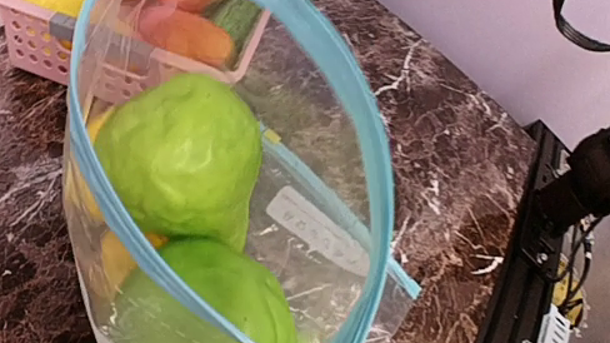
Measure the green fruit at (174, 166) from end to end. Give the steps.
Physical span ≈ 6.1 cm
Edge pixels: (161, 233), (194, 73)
Apparent span = √((194 - 161)² + (233 - 73)²) = 163 px
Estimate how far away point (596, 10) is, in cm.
50.3
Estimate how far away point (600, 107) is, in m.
0.587
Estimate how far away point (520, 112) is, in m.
0.668
